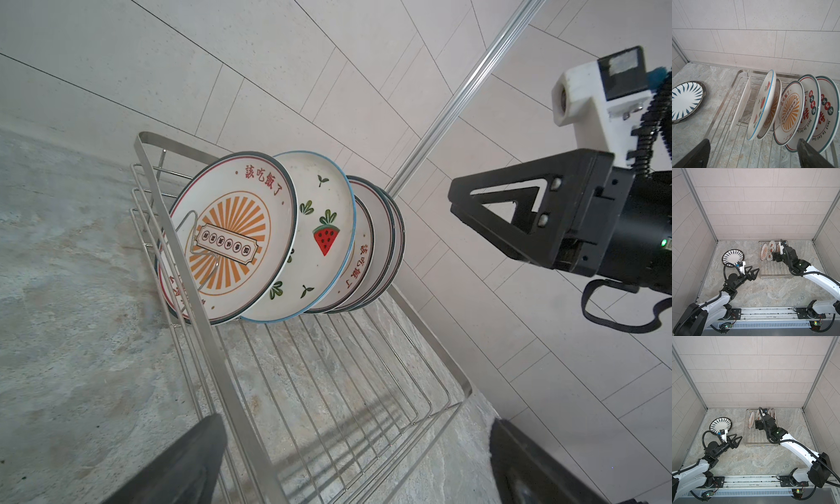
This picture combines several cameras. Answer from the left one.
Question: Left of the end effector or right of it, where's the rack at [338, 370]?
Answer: From what I can see, left.

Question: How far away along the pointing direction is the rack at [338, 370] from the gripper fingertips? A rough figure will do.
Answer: Roughly 24 centimeters.

